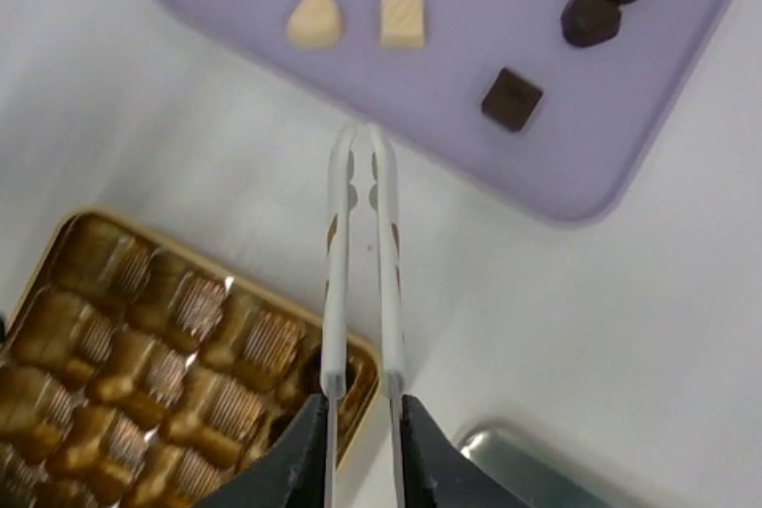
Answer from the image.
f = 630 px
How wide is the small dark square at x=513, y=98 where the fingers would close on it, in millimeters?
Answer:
26 millimeters
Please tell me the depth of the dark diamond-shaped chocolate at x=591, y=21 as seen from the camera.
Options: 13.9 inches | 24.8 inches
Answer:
13.9 inches
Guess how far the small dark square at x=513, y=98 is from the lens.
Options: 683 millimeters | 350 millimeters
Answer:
350 millimeters
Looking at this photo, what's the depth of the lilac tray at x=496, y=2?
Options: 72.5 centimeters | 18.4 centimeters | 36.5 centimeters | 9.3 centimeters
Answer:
36.5 centimeters
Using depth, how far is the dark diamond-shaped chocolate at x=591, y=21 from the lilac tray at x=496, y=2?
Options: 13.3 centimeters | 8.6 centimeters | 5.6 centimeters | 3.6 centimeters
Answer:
5.6 centimeters
